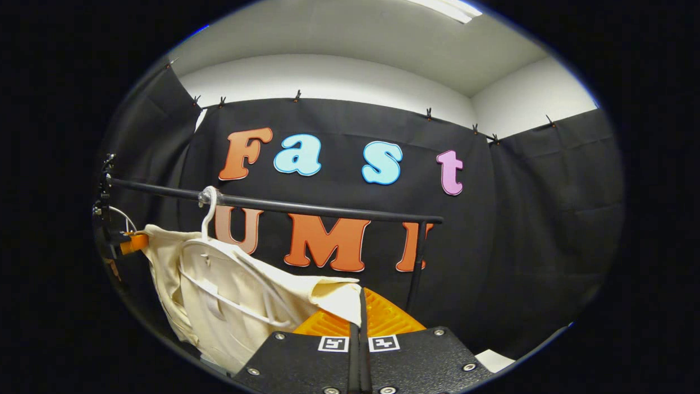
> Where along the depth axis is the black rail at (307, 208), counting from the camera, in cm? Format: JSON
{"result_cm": 28.4}
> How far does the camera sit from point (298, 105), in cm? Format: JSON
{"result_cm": 93.2}
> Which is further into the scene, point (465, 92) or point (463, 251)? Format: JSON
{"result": "point (465, 92)"}
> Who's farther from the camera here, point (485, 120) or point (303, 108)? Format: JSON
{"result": "point (485, 120)"}
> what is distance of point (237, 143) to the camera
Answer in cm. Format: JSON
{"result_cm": 83.6}
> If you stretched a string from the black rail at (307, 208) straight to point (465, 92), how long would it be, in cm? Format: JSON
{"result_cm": 246.6}
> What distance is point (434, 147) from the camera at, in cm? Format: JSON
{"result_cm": 92.6}
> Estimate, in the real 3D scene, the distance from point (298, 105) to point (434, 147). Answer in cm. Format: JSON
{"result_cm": 86.1}
